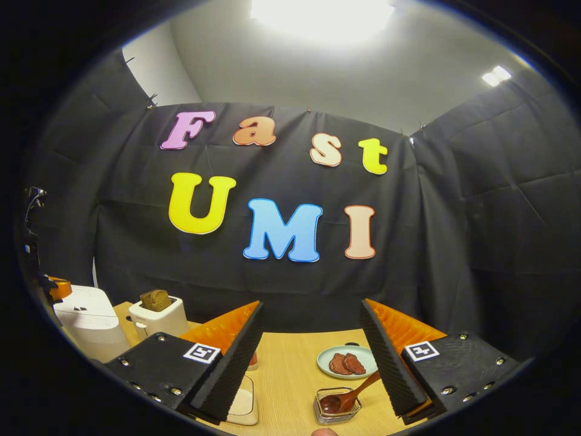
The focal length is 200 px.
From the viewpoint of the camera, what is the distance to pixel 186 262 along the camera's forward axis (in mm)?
780

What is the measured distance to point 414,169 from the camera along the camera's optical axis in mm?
1025

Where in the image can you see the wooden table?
(292, 375)

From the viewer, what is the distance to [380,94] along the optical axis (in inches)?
63.63

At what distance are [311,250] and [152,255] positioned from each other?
2.560 feet

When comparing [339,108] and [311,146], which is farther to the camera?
[339,108]

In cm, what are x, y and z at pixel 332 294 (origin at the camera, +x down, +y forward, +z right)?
(39.6, 81.2, 18.5)

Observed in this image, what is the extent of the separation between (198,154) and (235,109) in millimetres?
416

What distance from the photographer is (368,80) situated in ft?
4.846

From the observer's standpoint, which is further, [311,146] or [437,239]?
[311,146]

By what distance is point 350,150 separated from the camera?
1.042 m

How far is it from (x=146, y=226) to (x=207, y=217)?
0.353 metres

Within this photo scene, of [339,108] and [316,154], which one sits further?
[339,108]

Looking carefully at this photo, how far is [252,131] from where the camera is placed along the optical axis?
3.183ft

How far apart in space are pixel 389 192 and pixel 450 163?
43.1cm

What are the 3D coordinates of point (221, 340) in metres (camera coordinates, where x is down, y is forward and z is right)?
(0.078, 0.085, -0.042)

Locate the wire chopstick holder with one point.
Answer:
(337, 407)

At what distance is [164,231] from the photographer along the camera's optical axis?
789mm

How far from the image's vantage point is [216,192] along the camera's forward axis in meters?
0.862
